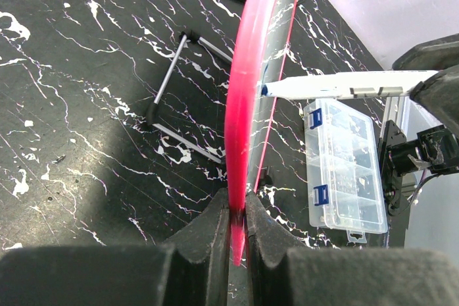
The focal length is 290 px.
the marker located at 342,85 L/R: Right.
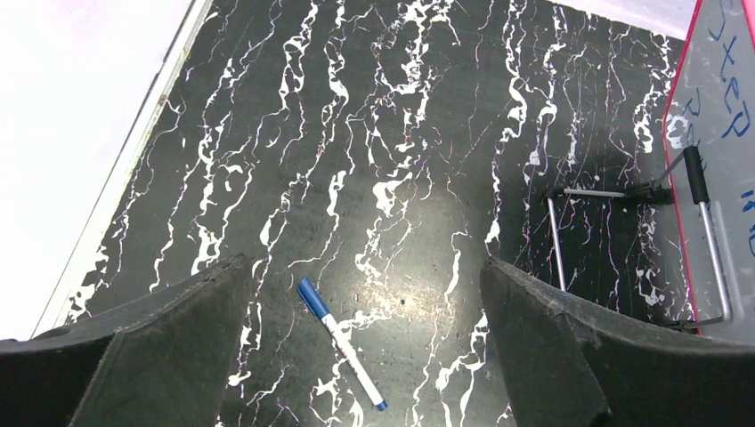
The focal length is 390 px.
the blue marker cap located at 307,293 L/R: Left.
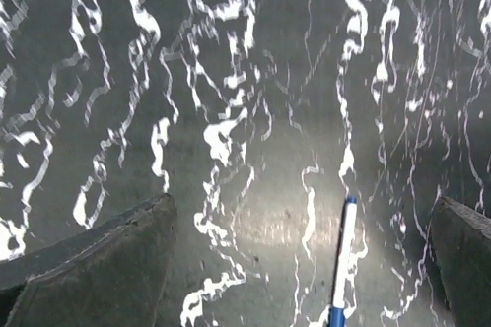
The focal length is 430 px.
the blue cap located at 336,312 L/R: Right.
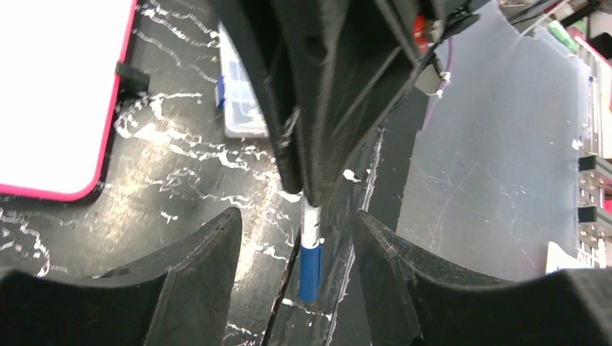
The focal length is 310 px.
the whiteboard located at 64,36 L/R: Left.
